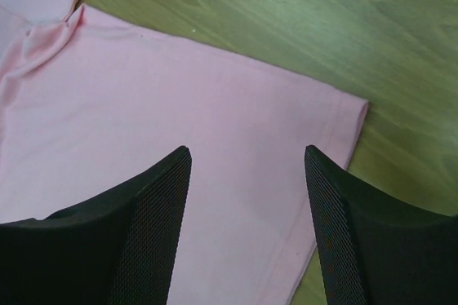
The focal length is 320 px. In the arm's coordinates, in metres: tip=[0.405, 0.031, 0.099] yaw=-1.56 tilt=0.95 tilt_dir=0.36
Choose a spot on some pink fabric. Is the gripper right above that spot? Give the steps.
Pink fabric: pixel (101, 93)
Where the gripper would land: (302, 138)
Error right in the image ≈ -0.206 m
Error up in the image ≈ 0.039 m
Image right, in the arm's axes = (cos(yaw), sin(yaw)) = (cos(-1.56), sin(-1.56)) = (0.011, -1.000)
Image up, in the arm's axes = (-sin(yaw), cos(yaw)) = (1.000, 0.011)
Move = error right × image right + error up × image up = -0.206 × (0.011, -1.000) + 0.039 × (1.000, 0.011) = (0.037, 0.206) m
Target = tip + move = (0.405, 0.031) + (0.037, 0.206) = (0.442, 0.237) m
Distance to move = √(0.037² + 0.206²) = 0.209 m
Lined up (within 0.02 m)? 0.209 ≥ 0.02, so no
